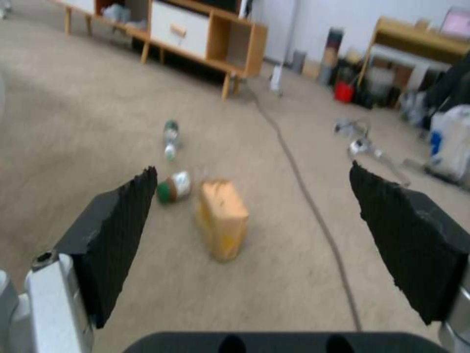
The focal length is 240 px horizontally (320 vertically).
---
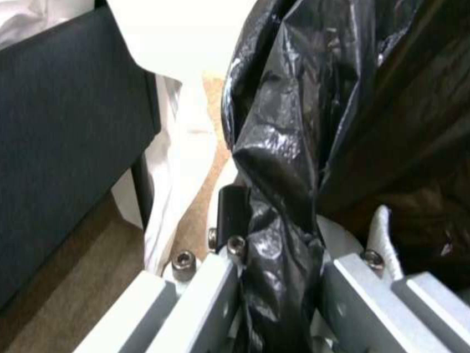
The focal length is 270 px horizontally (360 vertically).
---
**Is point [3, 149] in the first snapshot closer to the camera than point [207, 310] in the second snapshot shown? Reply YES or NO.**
NO

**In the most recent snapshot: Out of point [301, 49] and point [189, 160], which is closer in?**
Point [301, 49]

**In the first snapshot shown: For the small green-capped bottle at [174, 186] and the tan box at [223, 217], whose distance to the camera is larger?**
The small green-capped bottle

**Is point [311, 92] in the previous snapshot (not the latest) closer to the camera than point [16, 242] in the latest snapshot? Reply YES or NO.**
NO

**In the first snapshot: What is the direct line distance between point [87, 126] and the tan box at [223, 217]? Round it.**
64 centimetres

